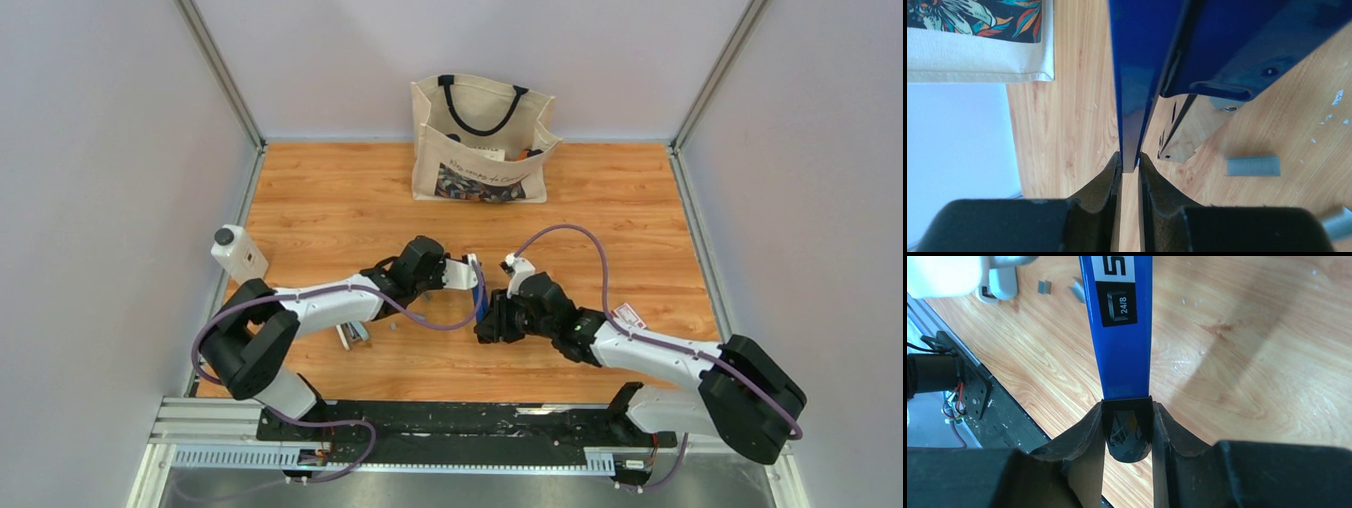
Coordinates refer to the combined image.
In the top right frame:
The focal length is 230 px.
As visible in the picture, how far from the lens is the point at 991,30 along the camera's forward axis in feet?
0.770

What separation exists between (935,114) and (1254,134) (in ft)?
1.757

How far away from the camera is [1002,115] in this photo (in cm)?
52.2

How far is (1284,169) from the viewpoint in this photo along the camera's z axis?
0.149 m

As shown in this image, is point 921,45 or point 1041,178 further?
point 1041,178

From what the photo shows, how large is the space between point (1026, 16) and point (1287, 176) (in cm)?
28.6

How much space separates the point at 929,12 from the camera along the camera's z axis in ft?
0.647

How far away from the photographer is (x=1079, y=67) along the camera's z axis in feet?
0.899

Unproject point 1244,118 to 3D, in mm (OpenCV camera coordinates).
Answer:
(77, -7, 156)

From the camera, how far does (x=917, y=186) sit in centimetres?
46.8

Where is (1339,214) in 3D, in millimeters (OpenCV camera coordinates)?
(123, 52, 135)

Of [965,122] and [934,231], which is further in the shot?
[965,122]

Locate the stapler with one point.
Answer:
(1137, 62)

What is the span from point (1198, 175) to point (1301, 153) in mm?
80

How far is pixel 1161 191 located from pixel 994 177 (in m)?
0.638

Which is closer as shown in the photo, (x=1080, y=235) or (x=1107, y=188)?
(x=1080, y=235)

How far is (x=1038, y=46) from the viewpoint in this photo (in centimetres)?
28.4

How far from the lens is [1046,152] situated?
0.427 m
